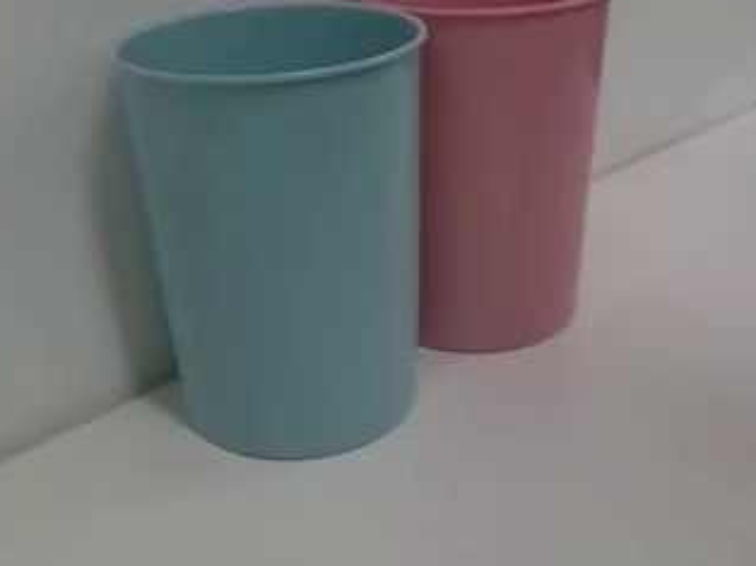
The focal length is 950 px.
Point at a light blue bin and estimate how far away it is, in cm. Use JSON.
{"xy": [278, 186], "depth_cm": 46.5}
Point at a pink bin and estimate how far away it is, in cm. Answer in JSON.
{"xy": [511, 78], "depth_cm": 54.4}
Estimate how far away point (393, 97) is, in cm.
46.8
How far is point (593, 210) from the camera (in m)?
0.84
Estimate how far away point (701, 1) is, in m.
0.89
